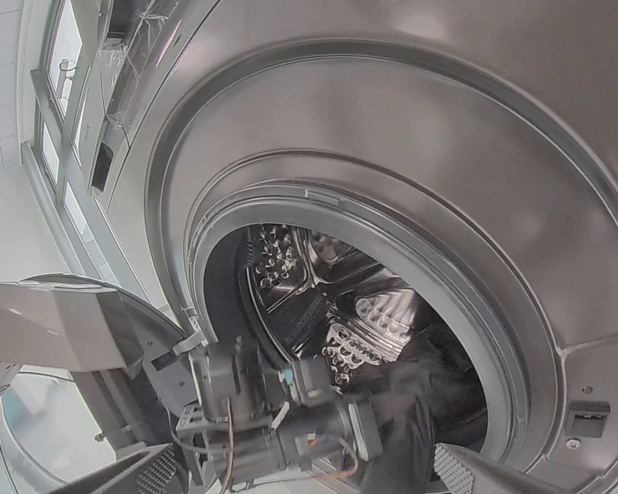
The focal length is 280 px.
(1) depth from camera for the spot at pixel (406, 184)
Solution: 11.7 cm
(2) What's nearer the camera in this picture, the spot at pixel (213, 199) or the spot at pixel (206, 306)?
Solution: The spot at pixel (213, 199)
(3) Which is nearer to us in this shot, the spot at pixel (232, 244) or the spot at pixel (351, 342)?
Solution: The spot at pixel (232, 244)
